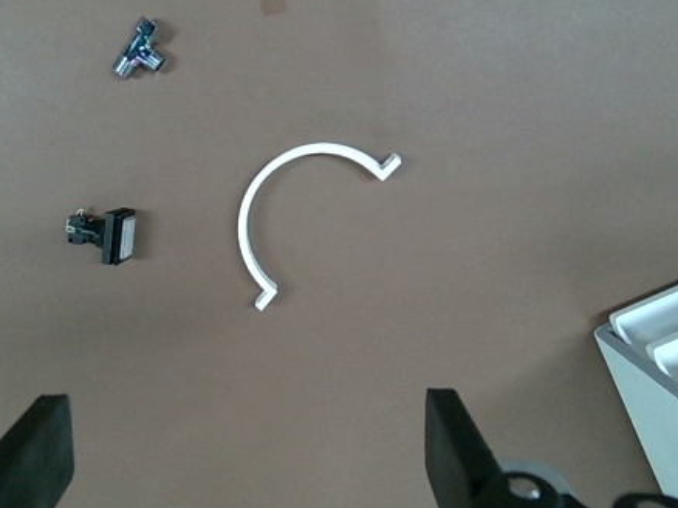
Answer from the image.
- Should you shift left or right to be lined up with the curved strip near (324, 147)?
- right
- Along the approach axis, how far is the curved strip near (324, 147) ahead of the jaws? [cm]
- about 41.4 centimetres
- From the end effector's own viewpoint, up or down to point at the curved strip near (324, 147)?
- up
